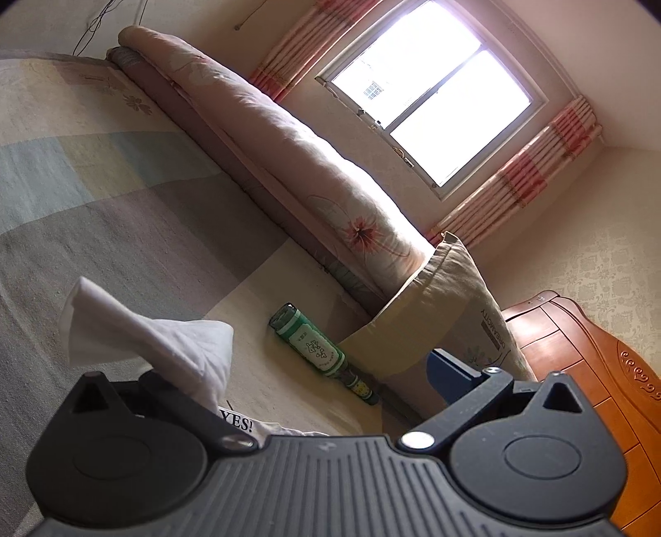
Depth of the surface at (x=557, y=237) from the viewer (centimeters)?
181.0

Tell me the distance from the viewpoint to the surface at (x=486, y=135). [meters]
2.130

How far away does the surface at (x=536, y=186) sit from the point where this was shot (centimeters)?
198.5

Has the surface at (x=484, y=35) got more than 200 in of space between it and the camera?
No.

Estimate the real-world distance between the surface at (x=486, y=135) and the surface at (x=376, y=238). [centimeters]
218.6

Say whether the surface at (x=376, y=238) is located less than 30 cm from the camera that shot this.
No.

